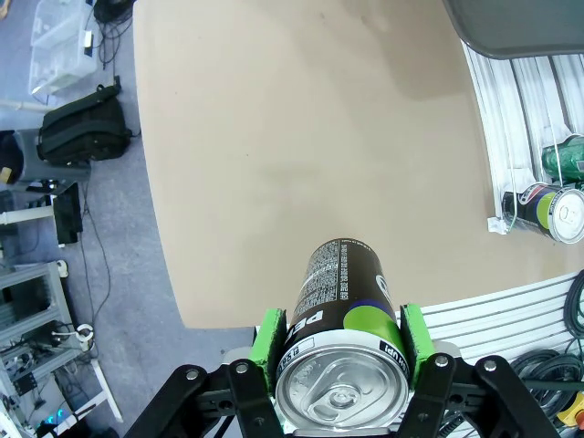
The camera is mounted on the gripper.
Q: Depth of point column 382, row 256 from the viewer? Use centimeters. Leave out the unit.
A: 43
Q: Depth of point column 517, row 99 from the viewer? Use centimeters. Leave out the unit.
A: 35
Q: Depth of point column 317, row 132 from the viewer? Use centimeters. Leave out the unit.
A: 42
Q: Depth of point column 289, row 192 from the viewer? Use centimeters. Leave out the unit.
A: 44
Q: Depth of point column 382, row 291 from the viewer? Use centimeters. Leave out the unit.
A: 15
